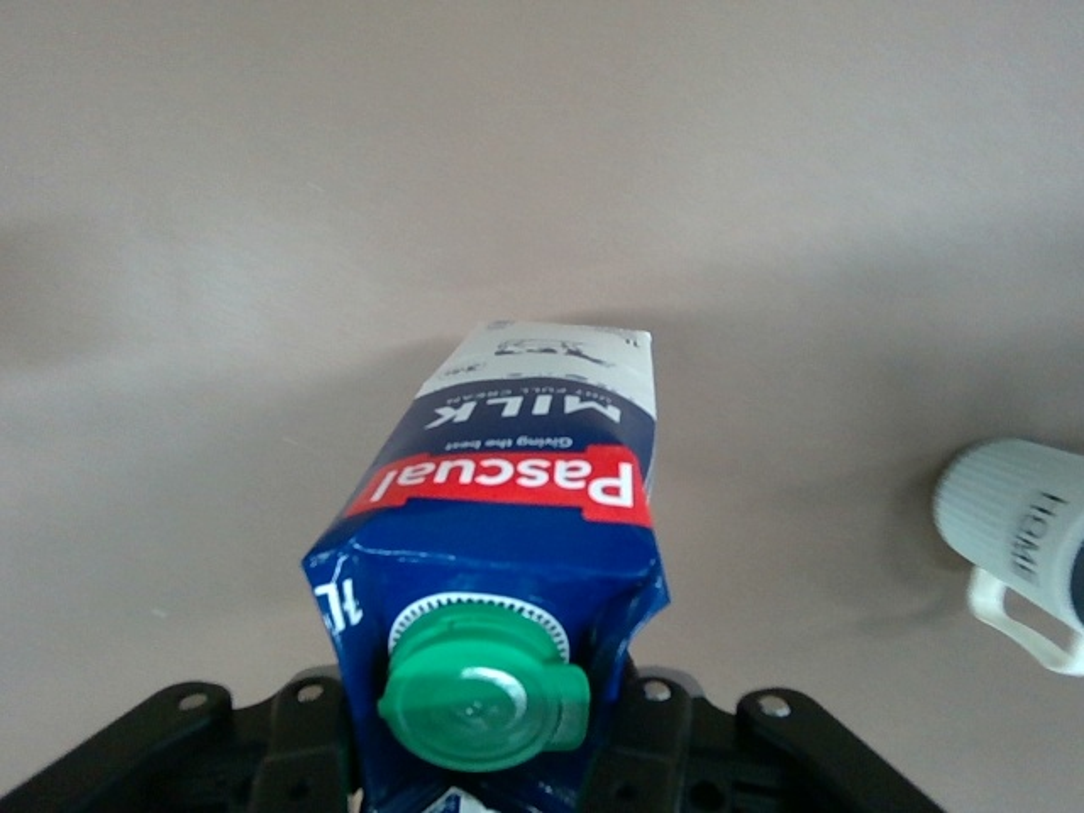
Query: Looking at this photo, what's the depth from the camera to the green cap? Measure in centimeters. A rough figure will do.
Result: 11 cm
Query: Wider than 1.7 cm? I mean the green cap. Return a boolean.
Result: True
